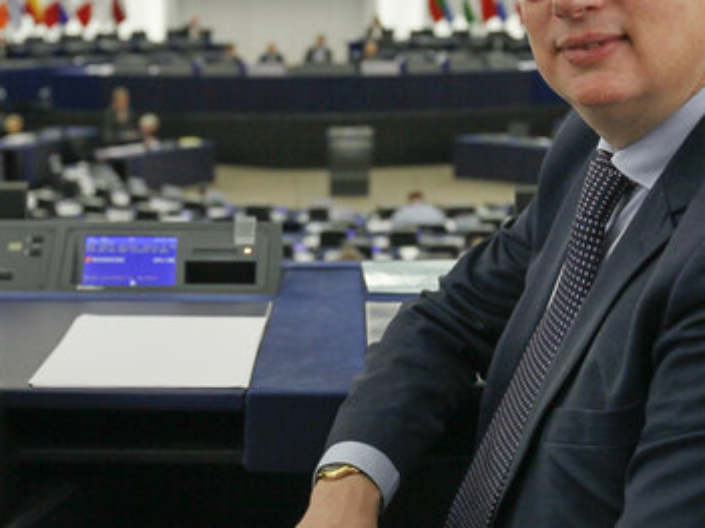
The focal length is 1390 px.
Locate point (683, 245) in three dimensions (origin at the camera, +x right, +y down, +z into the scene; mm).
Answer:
(304, -17, 1268)

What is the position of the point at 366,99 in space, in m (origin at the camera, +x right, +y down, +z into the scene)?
(0.16, -1.84, 15.46)

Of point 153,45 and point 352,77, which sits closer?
point 352,77

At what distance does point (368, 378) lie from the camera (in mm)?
1779

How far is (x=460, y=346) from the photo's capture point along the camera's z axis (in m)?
1.86

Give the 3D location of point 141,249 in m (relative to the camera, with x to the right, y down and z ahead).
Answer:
(-0.38, -0.03, 2.50)

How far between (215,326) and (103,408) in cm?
39

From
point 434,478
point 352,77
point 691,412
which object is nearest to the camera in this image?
point 691,412

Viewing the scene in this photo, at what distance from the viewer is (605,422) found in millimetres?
1321

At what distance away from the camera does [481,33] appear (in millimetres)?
22774

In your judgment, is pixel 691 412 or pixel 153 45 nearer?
pixel 691 412

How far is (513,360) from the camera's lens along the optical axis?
1.67m

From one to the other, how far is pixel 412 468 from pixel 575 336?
1.36 feet

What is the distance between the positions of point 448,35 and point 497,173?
311 inches

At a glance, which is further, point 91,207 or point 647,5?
point 91,207

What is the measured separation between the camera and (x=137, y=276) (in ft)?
8.11

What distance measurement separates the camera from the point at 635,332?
1281 mm

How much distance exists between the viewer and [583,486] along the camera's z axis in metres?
1.35

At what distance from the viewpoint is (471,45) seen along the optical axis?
20301 millimetres

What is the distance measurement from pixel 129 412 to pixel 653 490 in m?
1.00

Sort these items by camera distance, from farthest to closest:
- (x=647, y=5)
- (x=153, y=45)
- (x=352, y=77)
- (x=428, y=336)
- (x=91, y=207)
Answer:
(x=153, y=45) > (x=352, y=77) > (x=91, y=207) > (x=428, y=336) > (x=647, y=5)

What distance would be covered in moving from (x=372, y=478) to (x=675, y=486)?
1.82ft

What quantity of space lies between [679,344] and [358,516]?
525 mm
